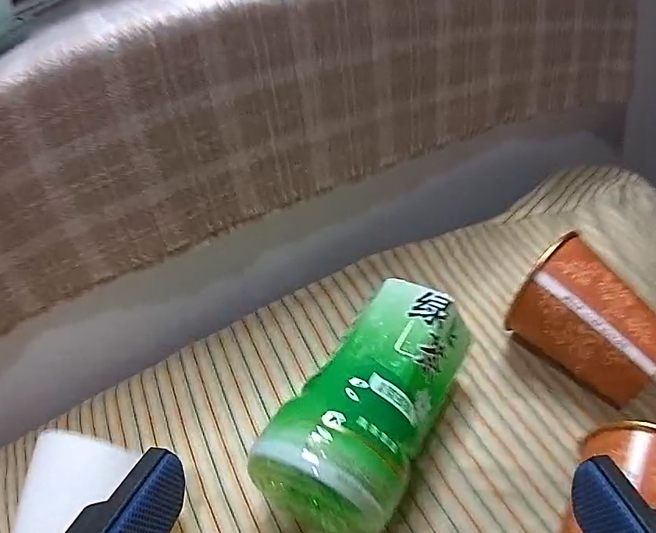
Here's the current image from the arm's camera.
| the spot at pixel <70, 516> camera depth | 14cm |
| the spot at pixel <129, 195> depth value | 23cm |
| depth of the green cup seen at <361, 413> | 18cm |
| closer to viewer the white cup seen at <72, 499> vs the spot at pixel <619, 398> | the white cup seen at <72, 499> |
